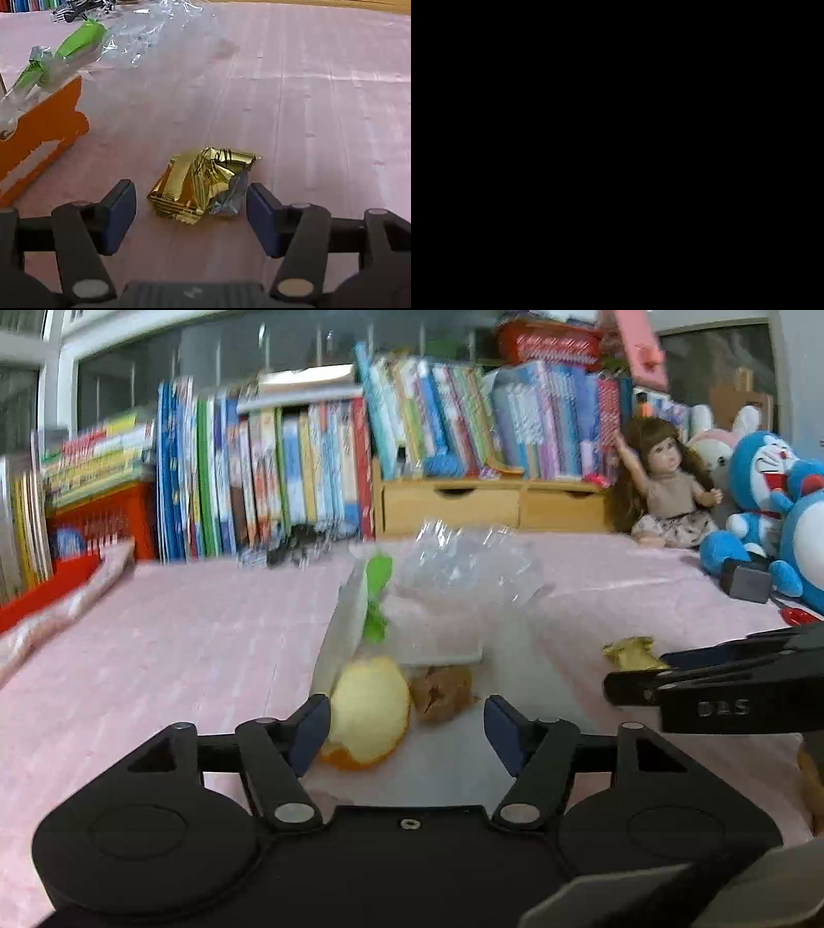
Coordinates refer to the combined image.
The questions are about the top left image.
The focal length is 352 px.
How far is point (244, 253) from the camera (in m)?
0.144
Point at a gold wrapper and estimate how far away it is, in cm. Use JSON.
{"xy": [203, 185], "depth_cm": 16.0}
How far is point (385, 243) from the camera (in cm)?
6.6
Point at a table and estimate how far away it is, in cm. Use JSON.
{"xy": [364, 104], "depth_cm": 24.4}
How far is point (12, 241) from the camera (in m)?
0.069
